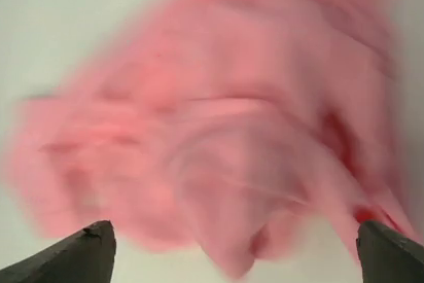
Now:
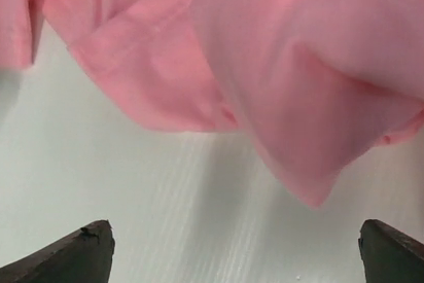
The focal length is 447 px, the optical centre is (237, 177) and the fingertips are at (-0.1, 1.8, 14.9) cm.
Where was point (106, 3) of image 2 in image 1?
[108, 173]
